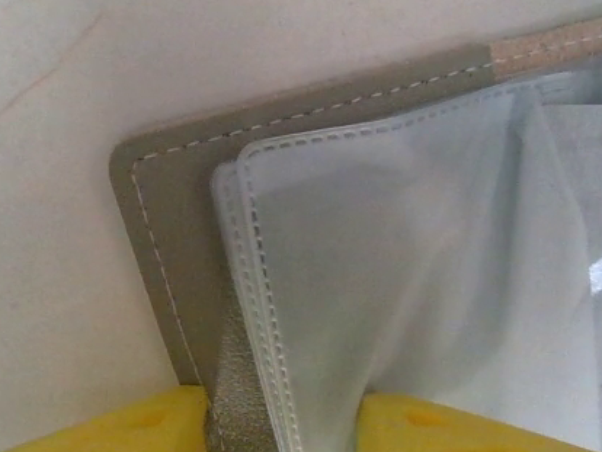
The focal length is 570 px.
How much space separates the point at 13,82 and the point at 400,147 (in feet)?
0.176

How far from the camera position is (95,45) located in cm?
7.3

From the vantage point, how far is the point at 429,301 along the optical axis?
92 mm

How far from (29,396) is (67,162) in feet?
0.122

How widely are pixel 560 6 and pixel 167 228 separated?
68 millimetres

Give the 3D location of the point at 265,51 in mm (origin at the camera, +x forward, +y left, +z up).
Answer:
(78, 5, 24)

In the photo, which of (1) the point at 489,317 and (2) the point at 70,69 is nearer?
(2) the point at 70,69

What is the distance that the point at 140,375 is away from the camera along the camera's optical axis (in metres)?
0.089

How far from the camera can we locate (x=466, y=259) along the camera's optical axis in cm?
9.1

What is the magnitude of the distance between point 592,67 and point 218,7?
0.057 metres

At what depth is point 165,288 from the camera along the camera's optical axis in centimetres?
8.5

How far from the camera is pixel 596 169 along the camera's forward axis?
9.1cm

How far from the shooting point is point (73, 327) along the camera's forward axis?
0.084m

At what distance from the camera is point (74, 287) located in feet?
0.271

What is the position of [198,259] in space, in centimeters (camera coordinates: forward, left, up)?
(8.5, 1.5, -0.5)

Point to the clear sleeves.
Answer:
(394, 263)
